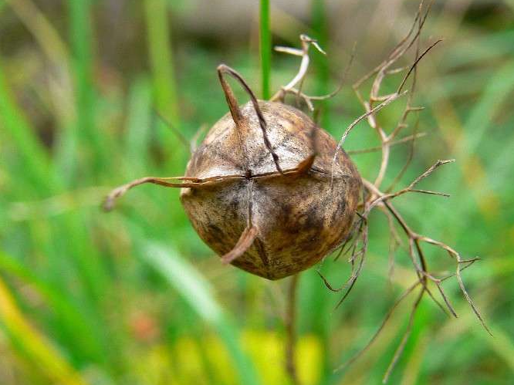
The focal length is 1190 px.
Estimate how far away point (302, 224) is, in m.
0.159
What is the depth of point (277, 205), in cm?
15.8
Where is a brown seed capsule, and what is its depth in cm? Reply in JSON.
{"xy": [265, 187], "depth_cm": 15.9}
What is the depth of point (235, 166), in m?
0.160
